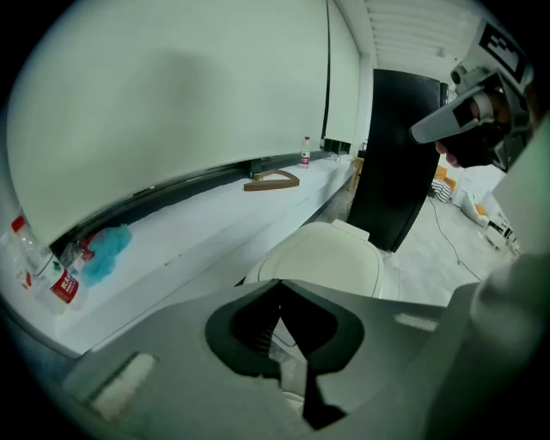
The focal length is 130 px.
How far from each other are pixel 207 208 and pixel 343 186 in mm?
1829

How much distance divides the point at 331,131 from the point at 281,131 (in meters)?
0.850

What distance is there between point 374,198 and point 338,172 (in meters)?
0.500

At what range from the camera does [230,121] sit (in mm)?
410

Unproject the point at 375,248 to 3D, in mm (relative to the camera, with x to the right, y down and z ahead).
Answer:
(226, 72, 256)

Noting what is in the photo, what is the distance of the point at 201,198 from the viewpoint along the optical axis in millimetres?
482

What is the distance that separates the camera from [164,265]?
22.5 cm

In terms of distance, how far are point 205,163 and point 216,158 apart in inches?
1.79

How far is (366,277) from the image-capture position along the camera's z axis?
202mm

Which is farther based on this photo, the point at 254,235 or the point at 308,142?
the point at 308,142

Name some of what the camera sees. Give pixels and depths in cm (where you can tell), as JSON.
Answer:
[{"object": "black panel", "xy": [399, 155]}, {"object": "lid", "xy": [331, 258], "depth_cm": 24.8}]

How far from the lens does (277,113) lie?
1.850 feet

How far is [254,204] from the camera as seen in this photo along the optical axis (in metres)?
0.454

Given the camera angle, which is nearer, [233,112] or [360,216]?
[233,112]

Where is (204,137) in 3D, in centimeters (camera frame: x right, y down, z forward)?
(-25.0, -27.5, 36.4)

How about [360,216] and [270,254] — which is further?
[360,216]

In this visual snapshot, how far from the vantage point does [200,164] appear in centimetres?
39.6

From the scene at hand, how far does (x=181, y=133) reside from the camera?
11.95 inches
